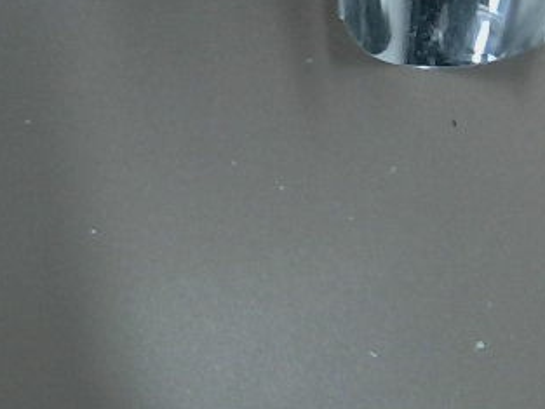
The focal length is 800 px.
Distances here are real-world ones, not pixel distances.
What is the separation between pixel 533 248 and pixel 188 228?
4.88 inches

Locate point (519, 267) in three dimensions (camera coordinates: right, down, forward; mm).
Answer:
(88, 22, 303)

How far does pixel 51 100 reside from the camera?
0.887 ft

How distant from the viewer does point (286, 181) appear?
287mm

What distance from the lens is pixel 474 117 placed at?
29.2cm

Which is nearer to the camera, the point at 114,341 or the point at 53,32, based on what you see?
the point at 53,32

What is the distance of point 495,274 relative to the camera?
303 mm

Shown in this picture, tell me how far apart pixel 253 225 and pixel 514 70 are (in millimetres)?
107

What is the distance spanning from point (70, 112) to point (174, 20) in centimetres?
4.8

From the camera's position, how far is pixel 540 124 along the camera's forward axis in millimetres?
295

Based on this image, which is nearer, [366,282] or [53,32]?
[53,32]

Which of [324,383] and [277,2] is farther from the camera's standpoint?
[324,383]

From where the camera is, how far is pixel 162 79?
274 mm

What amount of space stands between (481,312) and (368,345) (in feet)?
0.14

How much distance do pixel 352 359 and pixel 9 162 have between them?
0.14 metres

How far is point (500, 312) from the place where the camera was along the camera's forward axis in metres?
0.30

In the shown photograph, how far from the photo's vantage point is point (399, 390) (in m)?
0.31

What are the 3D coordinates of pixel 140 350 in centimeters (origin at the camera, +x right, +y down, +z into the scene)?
(-4.7, 5.2, 29.1)

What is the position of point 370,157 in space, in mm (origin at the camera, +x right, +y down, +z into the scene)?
(34, -17, 289)

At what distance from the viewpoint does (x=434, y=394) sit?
12.11 inches
